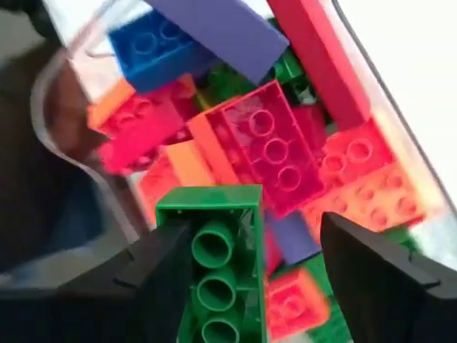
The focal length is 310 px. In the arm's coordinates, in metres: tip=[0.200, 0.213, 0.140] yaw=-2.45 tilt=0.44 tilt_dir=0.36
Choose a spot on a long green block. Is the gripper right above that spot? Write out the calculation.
Long green block: pixel (217, 257)
Where the gripper would land: (262, 225)
Gap right in the image ≈ -0.008 m
Gap up in the image ≈ -0.005 m
Image right, in the arm's axes = (cos(yaw), sin(yaw)) = (cos(-2.45), sin(-2.45)) = (-0.770, -0.638)
Image up, in the arm's axes = (-sin(yaw), cos(yaw)) = (0.638, -0.770)
Move = gap right × image right + gap up × image up = -0.008 × (-0.770, -0.638) + (-0.005) × (0.638, -0.770) = (0.003, 0.009) m
Target = tip + move = (0.200, 0.213) + (0.003, 0.009) = (0.203, 0.222) m
Distance to move = √(0.003² + 0.009²) = 0.009 m
Lined up (within 0.02 m)? 0.009 < 0.02, so yes
